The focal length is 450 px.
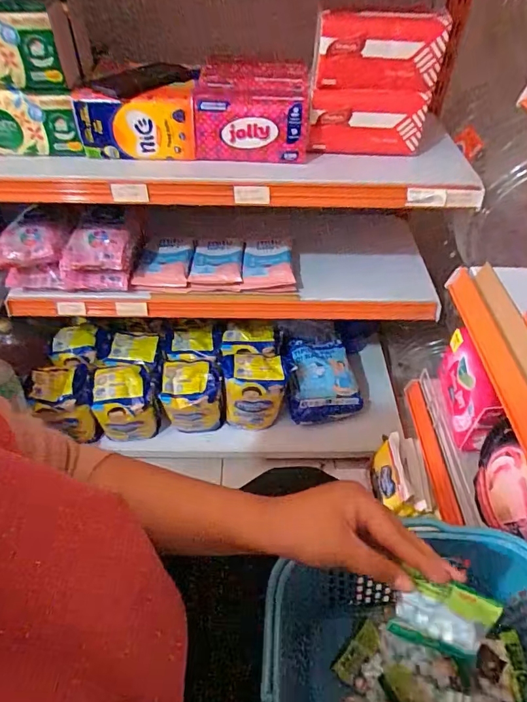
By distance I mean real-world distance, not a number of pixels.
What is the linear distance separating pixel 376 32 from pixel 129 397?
0.826 meters

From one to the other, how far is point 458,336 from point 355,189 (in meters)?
0.304

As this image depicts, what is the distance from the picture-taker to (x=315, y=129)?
0.781m

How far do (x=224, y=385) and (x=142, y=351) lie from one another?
0.849 ft

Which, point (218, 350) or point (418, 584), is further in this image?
point (218, 350)

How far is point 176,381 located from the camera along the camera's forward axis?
1037mm

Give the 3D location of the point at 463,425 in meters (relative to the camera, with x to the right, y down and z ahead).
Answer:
(0.316, 0.118, 0.705)

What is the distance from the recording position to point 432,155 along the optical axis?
0.798 metres

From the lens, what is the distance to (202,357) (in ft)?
3.562

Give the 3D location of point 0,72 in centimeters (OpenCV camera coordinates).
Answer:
(-40.8, -43.3, 69.1)

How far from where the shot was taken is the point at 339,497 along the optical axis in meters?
0.355

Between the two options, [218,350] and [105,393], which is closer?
[105,393]

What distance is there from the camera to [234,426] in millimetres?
1148

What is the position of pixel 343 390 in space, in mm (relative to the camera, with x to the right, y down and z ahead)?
(198, 98, 1103)

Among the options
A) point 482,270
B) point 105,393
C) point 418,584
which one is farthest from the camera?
point 105,393

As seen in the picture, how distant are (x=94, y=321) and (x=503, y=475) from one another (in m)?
1.004

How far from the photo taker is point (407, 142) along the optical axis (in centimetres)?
78.1

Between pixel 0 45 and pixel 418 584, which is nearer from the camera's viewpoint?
pixel 418 584

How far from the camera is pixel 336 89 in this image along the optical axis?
29.77 inches

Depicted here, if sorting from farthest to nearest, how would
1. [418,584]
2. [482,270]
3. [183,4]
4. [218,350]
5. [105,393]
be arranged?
[218,350] > [105,393] > [183,4] > [482,270] > [418,584]

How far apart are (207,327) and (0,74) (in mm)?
658

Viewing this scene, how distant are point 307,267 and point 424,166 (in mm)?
347

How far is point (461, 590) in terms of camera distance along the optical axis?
1.072 feet
